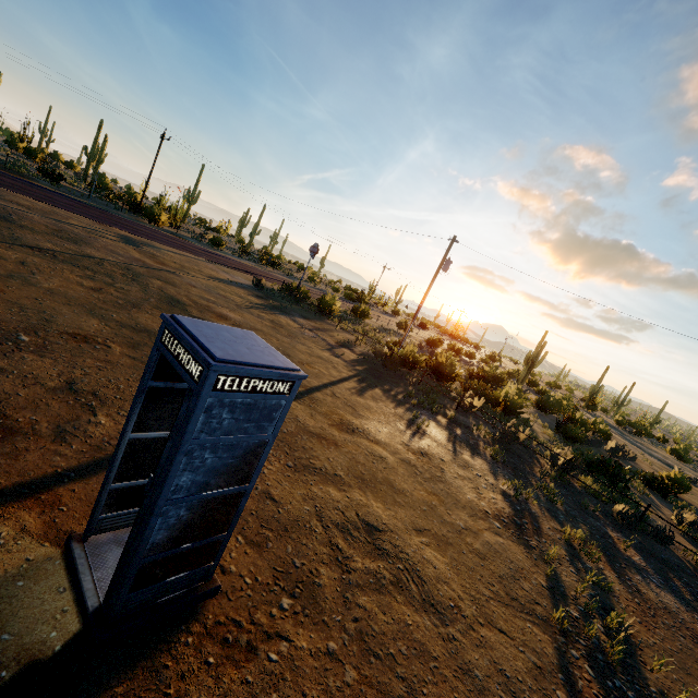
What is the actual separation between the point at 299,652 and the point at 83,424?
4.42 metres

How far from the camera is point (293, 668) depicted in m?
3.49

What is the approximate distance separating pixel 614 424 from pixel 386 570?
75.0m

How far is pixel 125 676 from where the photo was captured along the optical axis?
286cm

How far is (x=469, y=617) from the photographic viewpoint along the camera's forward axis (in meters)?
5.16

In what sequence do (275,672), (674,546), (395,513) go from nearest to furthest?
(275,672)
(395,513)
(674,546)

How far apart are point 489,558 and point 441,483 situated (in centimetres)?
233

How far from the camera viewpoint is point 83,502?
13.7ft

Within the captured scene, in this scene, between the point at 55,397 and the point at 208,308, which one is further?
the point at 208,308

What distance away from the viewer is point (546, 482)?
13250 millimetres

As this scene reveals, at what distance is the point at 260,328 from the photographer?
598 inches

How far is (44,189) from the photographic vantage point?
2391 cm

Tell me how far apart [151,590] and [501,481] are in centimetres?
1052

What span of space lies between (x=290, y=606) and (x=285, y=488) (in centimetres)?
210

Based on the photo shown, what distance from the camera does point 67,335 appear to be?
762 centimetres

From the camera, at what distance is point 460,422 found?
1577cm

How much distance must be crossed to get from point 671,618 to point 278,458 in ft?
30.8

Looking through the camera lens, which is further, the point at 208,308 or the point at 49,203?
the point at 49,203

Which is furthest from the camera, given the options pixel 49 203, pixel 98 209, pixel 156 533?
pixel 98 209

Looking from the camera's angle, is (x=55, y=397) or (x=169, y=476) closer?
(x=169, y=476)

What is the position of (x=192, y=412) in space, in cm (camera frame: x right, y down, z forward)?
(-120, 49, 267)

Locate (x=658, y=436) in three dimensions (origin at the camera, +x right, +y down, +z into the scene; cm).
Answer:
(6501, 1846, 7338)

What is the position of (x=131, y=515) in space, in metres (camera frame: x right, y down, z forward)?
(-2.42, 1.85, 3.88)
